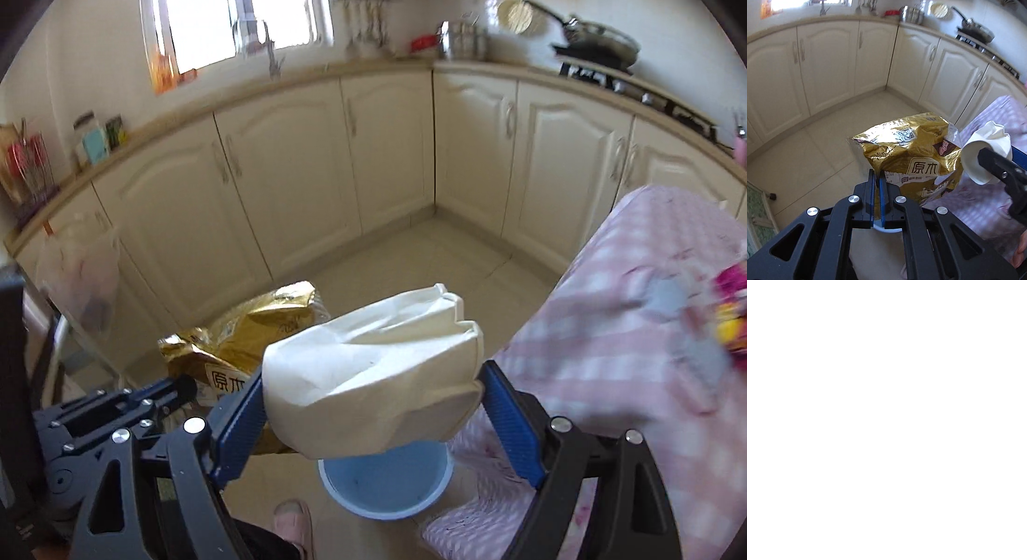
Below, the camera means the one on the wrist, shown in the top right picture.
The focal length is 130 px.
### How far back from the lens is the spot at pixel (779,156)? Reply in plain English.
700 millimeters from the camera.

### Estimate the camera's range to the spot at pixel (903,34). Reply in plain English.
Maybe 900 millimeters.

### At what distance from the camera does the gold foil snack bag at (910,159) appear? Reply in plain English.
Close to 128 millimeters.

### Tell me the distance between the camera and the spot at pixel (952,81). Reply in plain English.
It's about 893 millimeters away.

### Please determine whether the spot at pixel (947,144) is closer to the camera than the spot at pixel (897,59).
yes

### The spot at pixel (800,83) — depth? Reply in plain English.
Depth: 648 millimeters.

